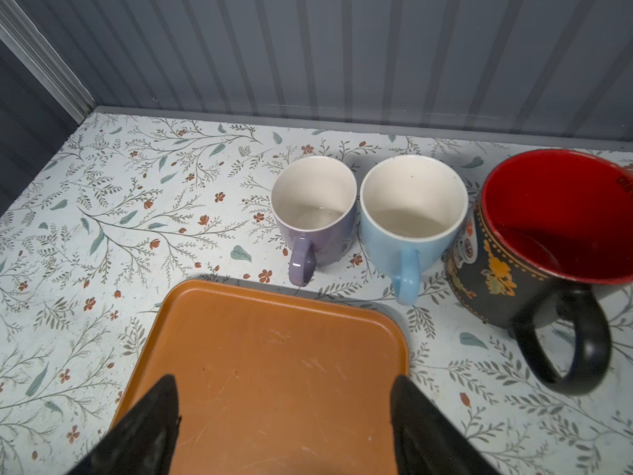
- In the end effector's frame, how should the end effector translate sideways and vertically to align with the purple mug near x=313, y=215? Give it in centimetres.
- right 4.1 centimetres, down 6.9 centimetres
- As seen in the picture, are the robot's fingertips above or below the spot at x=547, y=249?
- below
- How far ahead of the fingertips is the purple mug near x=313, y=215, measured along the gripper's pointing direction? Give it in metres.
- 0.276 metres
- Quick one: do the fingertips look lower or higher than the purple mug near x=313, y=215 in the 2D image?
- lower
